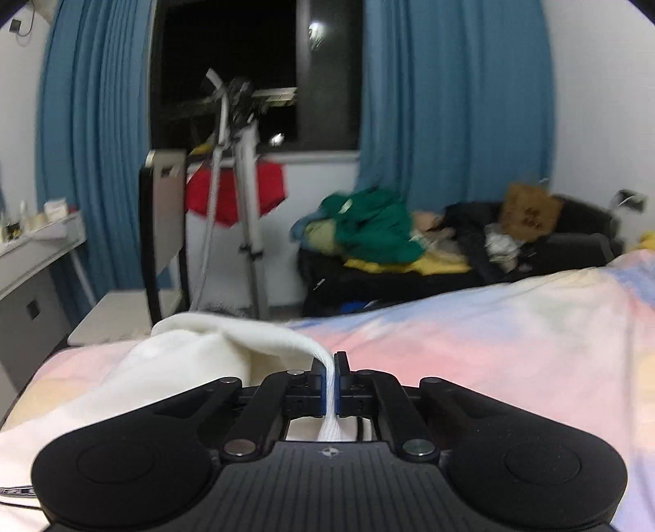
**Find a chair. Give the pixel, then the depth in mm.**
x=163, y=229, 875 mm

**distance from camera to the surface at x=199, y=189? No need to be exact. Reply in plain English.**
Maybe 1144 mm.

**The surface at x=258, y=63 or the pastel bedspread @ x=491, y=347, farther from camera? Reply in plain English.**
The farther one is the surface at x=258, y=63.

